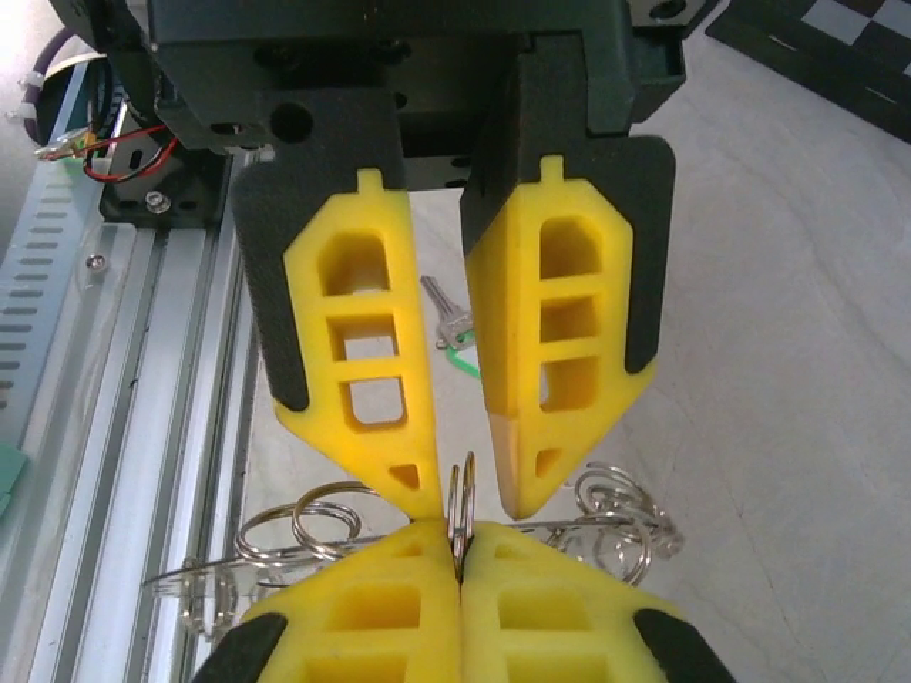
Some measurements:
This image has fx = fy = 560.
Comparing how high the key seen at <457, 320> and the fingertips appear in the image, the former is higher.
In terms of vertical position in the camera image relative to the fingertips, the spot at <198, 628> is further down.
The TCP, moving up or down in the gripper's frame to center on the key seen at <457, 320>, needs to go 6 centimetres down.
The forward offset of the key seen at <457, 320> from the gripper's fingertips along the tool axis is 23 centimetres.
